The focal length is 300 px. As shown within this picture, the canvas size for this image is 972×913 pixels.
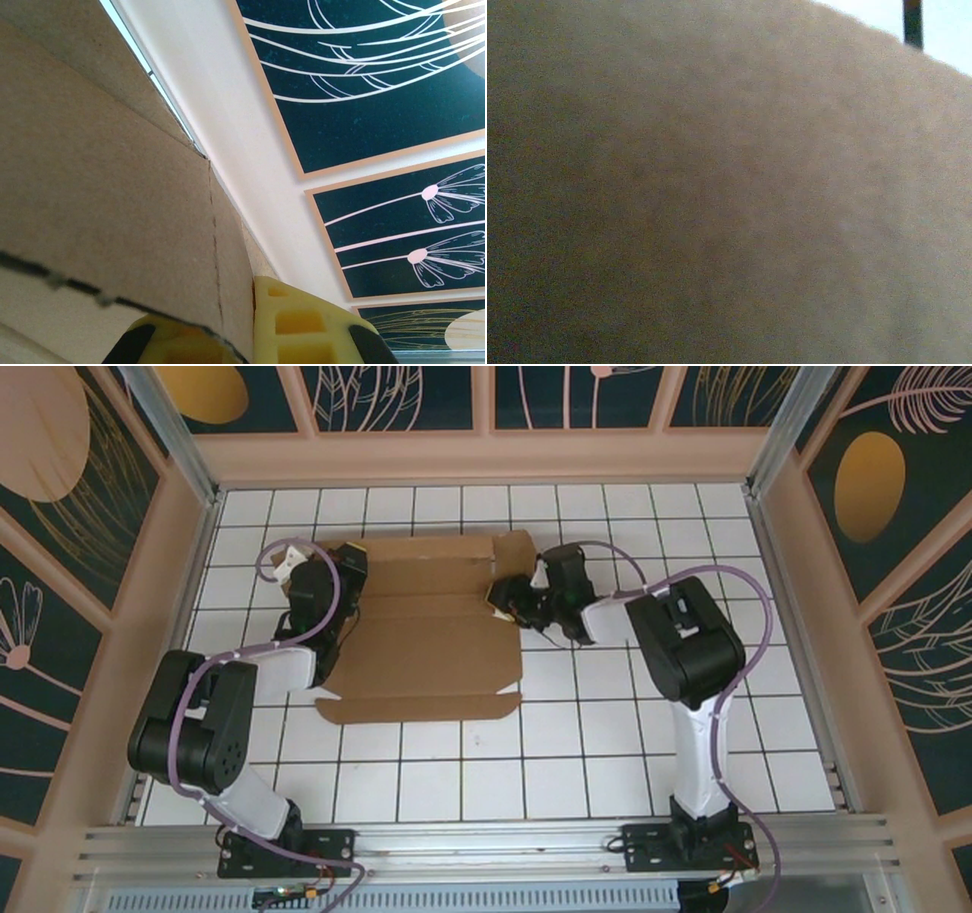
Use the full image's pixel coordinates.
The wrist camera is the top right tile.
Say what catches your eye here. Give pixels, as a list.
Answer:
- cardboard (715, 190)

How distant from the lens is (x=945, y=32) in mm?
62
